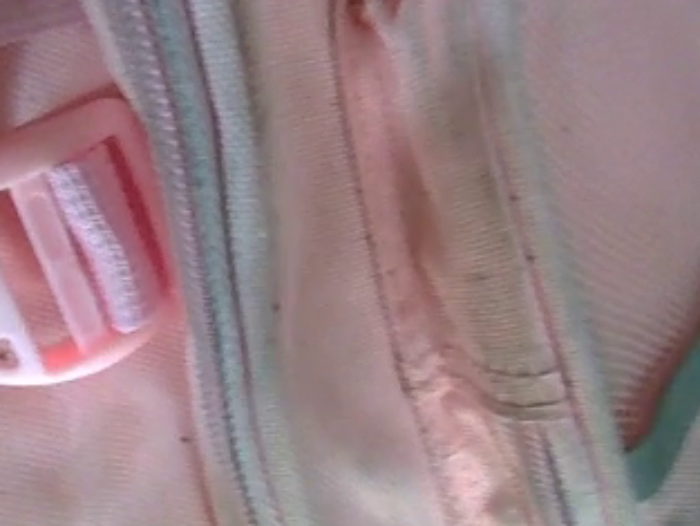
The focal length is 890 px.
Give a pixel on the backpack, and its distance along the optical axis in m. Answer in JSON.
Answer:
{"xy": [526, 202], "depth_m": 0.127}

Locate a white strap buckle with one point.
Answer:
(23, 280)

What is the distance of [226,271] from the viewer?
0.379 feet

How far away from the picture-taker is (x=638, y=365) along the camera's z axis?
143 mm

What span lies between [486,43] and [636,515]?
7.6 centimetres

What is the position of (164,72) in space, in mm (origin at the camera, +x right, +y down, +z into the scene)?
(-22, -23, 106)

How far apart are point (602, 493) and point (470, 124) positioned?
0.195ft

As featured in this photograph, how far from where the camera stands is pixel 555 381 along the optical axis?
0.425ft

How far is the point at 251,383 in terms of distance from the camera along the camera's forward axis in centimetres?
12.2

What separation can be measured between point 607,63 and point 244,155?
68mm

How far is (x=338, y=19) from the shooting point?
13.2 centimetres

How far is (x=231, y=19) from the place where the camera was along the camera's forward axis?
108mm

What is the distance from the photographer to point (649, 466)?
0.458ft

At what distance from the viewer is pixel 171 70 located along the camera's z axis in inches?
4.18

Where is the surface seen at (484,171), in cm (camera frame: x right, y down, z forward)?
(1.9, -1.3, 12.8)

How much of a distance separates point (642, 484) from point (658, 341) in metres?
0.025
